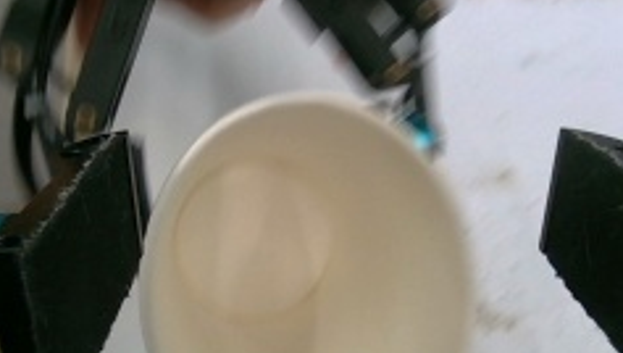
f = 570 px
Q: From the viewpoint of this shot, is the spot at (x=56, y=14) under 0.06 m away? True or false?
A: false
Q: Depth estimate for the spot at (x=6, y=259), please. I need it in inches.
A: roughly 2.6 in
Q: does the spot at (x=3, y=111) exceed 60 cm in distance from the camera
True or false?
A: true
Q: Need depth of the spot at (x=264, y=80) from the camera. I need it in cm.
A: roughly 32.6 cm
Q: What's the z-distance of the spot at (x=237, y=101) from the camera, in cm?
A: roughly 31.8 cm
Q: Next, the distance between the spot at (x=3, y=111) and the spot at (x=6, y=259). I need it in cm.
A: roughly 121.7 cm
